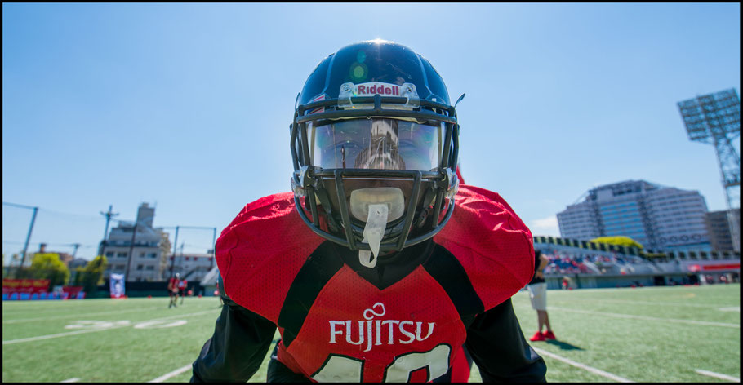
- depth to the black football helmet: 57.3 cm
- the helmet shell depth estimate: 60.3 cm
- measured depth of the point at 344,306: 54.4 cm
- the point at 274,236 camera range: 57.7 cm
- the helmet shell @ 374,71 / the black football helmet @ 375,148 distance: 12.4 cm
